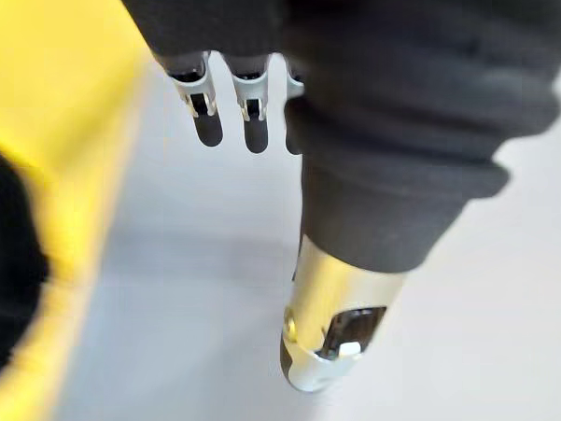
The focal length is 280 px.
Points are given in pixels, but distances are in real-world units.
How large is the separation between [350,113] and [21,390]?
25.8 centimetres

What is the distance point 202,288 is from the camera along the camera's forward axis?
1.501 feet

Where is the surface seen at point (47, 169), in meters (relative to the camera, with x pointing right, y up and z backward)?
(-0.148, 0.026, -0.185)

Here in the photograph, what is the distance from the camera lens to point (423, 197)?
0.07 metres

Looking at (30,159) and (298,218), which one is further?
(298,218)

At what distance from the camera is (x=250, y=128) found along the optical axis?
0.18 meters

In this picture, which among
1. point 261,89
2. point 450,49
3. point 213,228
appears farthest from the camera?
point 213,228

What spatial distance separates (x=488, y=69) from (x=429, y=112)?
1.2 centimetres

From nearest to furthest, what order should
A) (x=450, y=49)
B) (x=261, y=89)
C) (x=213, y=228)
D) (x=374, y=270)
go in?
1. (x=450, y=49)
2. (x=374, y=270)
3. (x=261, y=89)
4. (x=213, y=228)

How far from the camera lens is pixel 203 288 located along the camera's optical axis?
1.502 feet

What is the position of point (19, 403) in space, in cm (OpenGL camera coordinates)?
(-16.9, -12.5, -18.1)

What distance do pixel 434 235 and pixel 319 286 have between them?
44 mm

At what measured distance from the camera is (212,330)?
44.3 centimetres

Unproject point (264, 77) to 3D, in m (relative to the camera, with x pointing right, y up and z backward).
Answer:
(-0.008, 0.067, -0.146)

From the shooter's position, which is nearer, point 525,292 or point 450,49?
point 450,49

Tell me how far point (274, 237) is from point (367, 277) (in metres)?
0.40

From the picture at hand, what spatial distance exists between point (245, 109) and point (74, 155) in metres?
0.13

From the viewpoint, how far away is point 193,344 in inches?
17.10

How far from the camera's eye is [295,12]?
6.6 centimetres

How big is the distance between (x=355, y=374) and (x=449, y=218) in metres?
0.47

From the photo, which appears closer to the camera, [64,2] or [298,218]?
[64,2]

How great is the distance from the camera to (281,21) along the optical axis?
72 millimetres

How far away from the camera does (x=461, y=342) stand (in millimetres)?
486
